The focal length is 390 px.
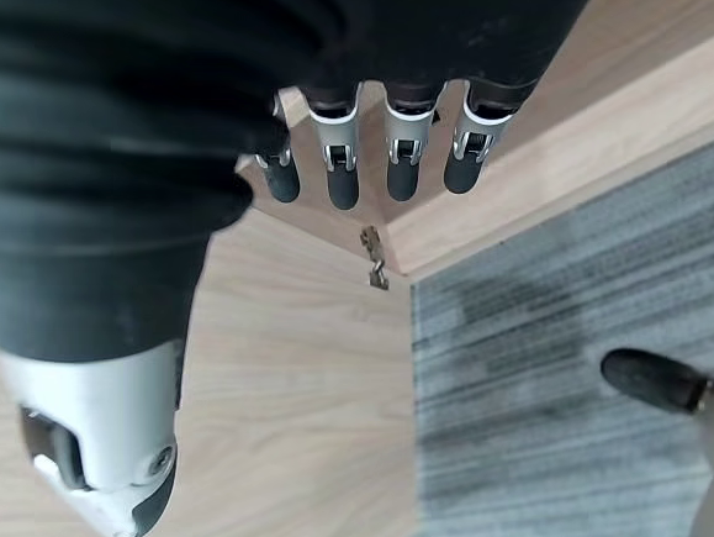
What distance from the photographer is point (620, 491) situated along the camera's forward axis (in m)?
0.527

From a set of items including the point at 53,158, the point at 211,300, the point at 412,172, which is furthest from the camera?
the point at 211,300

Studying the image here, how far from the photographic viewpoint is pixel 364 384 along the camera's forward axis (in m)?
0.536

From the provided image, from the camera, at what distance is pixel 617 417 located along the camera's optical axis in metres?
0.547

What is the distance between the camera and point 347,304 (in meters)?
0.528

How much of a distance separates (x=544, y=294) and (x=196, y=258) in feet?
2.124

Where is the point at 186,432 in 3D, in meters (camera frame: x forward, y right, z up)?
(0.297, -0.136, -0.131)

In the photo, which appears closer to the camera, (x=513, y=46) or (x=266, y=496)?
(x=513, y=46)

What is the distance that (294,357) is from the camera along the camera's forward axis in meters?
0.420

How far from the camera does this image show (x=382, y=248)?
66.8 centimetres

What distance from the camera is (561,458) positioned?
1.865 ft

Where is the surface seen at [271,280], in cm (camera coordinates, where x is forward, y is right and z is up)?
(40.9, -9.1, -1.3)

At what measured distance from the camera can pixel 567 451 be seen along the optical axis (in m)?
0.567

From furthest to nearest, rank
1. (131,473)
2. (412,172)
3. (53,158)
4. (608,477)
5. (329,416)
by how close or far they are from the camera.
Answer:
(608,477)
(329,416)
(412,172)
(131,473)
(53,158)

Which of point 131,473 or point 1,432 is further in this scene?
point 1,432

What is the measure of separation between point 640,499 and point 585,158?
0.460 meters

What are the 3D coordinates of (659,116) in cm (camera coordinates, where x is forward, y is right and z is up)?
(54.0, 39.2, 19.7)

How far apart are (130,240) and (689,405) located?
668 millimetres

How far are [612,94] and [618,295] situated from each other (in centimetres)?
27.8

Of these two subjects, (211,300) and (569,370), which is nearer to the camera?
(211,300)

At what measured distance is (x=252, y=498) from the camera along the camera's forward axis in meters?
0.341

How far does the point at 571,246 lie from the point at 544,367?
7.42 inches

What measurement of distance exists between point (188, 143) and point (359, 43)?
0.109 ft
